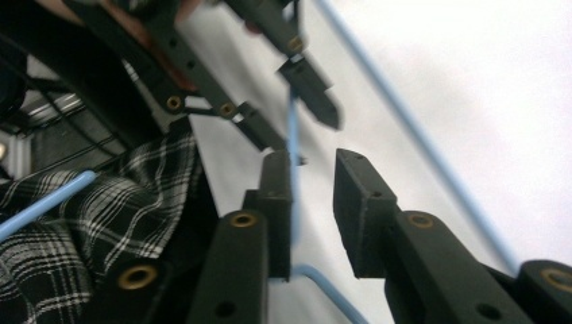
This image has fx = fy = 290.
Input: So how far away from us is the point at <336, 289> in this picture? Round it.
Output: Depth: 15 centimeters.
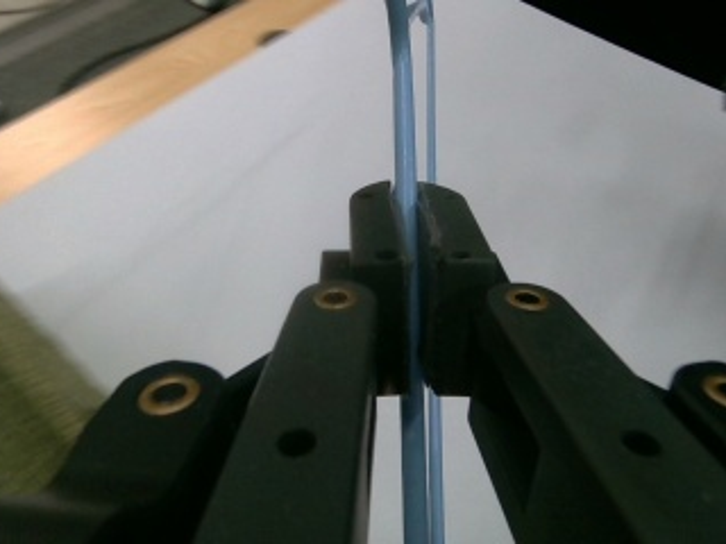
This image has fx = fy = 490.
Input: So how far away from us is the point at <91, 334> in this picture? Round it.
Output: Depth: 32 centimeters.
